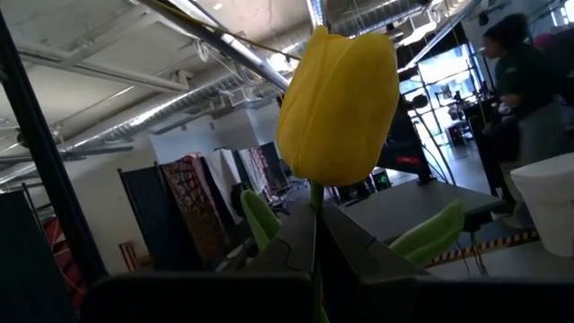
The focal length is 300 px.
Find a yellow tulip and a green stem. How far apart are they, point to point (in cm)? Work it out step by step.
Yellow tulip: at (342, 95), depth ≈ 8.3 cm
Green stem: at (317, 188), depth ≈ 10.0 cm
Difference across the image ≈ 2.8 cm
Depth difference = 10.0 − 8.3 = 1.7 cm
Straight-line distance = √(difference across the image² + depth difference²) = √(2.8² + 1.7²) = 3.3 cm
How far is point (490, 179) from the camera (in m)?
2.91
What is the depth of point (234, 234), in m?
4.36
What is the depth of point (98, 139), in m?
4.91
